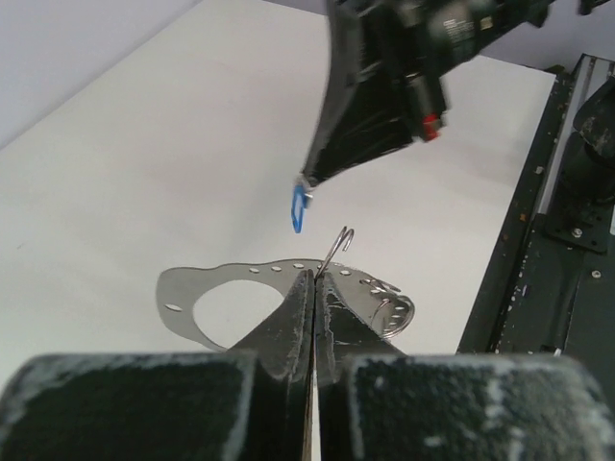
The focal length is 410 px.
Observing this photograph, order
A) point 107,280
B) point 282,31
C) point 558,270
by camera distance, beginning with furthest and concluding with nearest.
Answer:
point 282,31
point 107,280
point 558,270

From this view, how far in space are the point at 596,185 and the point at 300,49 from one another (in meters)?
0.524

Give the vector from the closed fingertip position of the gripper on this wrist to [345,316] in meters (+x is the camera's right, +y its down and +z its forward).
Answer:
(0.006, 0.003, -0.050)

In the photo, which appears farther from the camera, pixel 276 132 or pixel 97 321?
pixel 276 132

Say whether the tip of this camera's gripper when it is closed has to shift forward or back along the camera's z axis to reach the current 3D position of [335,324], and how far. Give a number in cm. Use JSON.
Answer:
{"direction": "back", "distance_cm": 5.5}

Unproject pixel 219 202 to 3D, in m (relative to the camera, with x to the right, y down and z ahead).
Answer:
(-0.116, -0.038, 0.553)

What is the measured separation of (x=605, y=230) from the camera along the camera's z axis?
0.479m

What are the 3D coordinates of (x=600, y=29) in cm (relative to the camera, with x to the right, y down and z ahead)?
(47.6, -32.7, 65.1)

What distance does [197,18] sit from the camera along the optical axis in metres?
0.823

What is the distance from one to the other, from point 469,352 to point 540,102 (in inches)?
17.23

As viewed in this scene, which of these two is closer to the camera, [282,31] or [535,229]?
[535,229]

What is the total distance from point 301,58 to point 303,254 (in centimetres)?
40.7

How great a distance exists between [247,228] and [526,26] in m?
0.601

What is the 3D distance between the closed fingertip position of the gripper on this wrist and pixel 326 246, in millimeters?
354

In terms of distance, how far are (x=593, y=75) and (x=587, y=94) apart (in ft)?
0.182

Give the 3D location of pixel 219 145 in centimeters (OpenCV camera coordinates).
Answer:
(-12.9, -12.6, 61.4)

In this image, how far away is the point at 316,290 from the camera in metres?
0.124

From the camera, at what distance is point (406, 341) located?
16.90 inches

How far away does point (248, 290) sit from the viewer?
1.556ft

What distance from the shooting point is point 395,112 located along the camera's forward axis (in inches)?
10.78

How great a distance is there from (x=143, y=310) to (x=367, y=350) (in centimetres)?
44.0

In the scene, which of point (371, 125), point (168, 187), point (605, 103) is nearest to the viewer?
point (371, 125)

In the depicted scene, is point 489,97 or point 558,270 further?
point 489,97

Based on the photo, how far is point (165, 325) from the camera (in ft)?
1.497

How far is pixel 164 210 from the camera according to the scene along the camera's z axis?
1.802ft

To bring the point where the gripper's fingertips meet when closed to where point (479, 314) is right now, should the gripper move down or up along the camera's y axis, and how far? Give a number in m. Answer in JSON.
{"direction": "down", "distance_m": 0.074}

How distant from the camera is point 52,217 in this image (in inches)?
21.75
